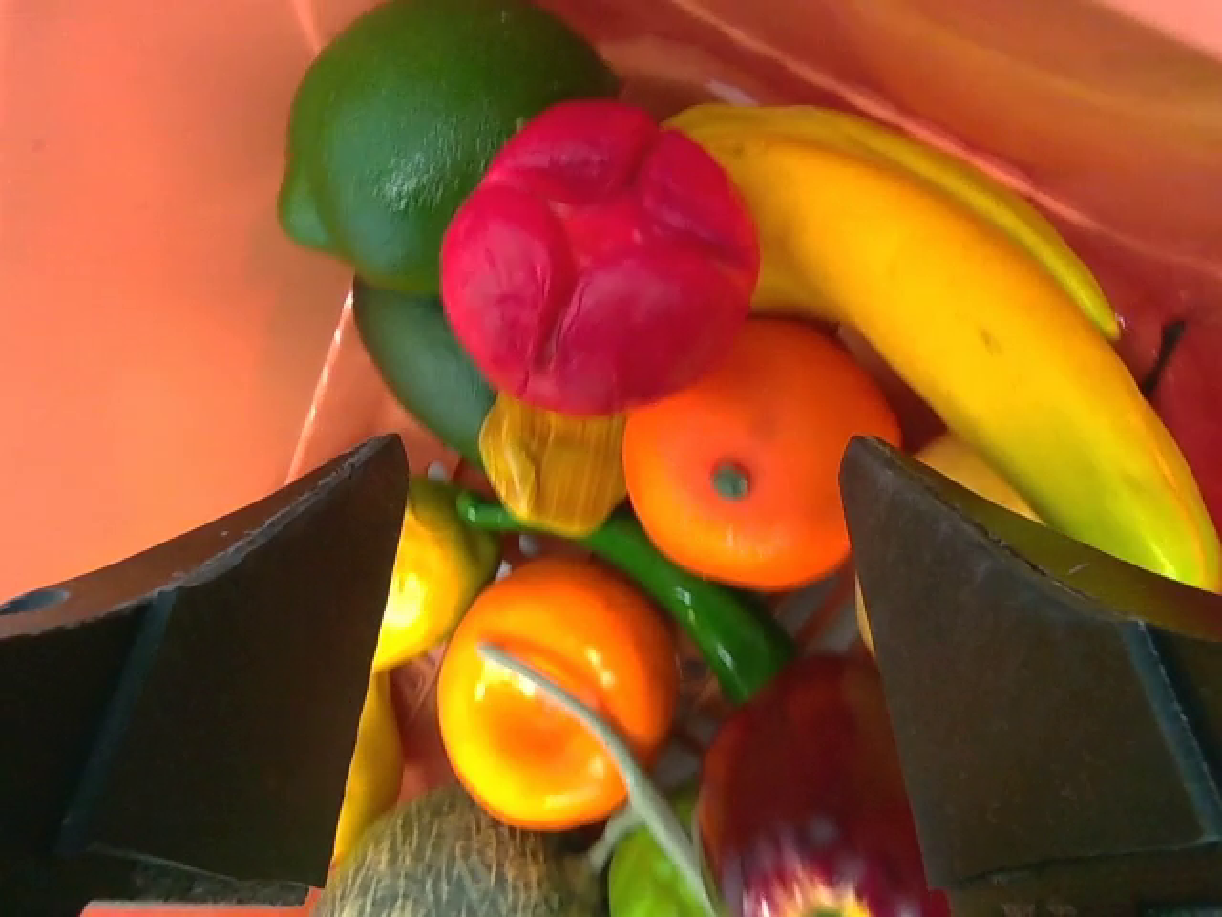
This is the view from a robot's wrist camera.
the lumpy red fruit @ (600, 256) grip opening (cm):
5.8
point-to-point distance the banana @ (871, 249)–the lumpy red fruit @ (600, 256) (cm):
5.5
